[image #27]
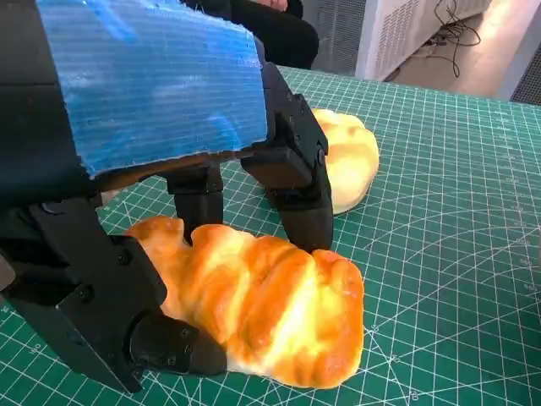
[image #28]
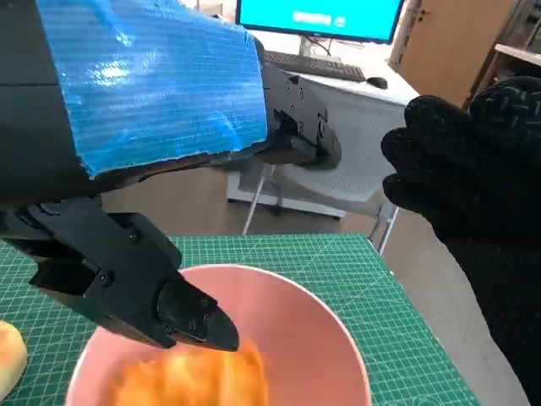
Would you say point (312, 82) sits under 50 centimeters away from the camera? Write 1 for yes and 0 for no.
0

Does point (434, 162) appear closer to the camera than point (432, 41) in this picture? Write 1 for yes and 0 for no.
1

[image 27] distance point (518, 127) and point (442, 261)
approx. 18.5 centimeters

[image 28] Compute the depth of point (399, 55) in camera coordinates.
approx. 360.3 centimeters

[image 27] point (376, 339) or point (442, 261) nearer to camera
point (376, 339)

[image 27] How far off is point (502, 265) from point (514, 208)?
approx. 5.5 centimeters

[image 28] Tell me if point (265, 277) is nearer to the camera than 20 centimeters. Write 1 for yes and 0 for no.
0

